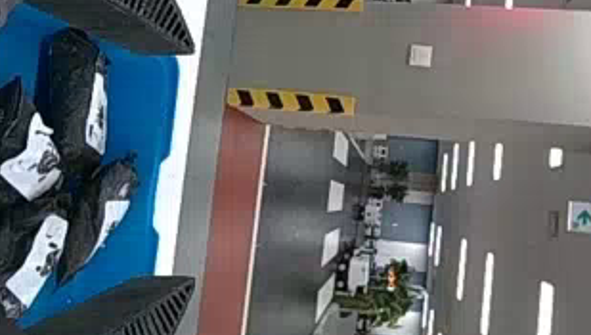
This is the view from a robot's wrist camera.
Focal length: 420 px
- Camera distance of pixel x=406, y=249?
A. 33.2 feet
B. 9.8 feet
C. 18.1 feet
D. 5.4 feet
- A.
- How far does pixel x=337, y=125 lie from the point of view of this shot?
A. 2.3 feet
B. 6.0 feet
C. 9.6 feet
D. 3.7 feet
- C.
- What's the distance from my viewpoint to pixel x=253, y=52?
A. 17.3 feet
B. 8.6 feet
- B.
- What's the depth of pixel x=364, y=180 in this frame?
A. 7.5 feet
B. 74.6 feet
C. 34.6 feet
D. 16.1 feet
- C.
